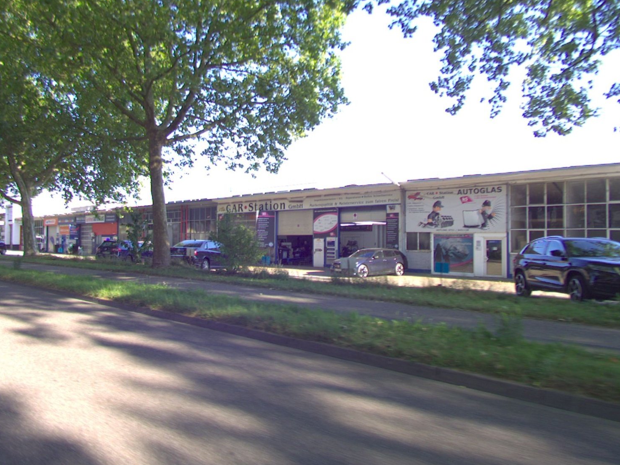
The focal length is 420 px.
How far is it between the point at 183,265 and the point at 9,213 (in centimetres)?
6902

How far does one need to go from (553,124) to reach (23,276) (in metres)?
17.6

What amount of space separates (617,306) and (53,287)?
1263cm

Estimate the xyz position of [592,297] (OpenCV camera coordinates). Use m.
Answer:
(5.35, 1.20, 8.48)

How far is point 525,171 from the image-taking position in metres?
22.1

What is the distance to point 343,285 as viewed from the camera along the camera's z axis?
999cm

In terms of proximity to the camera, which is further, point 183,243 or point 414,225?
point 414,225

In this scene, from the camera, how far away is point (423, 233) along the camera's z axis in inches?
992

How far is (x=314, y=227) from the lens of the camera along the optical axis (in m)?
29.8

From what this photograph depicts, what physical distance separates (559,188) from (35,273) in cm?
2543

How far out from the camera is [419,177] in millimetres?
24642

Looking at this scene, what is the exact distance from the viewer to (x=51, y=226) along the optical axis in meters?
58.0

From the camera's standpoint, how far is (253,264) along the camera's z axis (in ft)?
45.3

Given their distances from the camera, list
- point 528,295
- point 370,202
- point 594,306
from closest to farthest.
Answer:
point 594,306 → point 528,295 → point 370,202

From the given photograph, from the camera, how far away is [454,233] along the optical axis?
79.4 ft

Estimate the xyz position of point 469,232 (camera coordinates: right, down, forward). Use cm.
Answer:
(864, 0, 2370)

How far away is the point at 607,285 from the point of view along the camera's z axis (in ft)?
30.2

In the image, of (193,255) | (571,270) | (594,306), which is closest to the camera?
(594,306)

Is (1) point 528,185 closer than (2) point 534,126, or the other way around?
(2) point 534,126

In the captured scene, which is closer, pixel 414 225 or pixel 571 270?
pixel 571 270

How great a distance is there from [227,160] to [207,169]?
1.28 meters

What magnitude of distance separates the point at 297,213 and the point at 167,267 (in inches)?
675

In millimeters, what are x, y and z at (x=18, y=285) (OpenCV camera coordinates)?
(-8060, 1435, 11030)
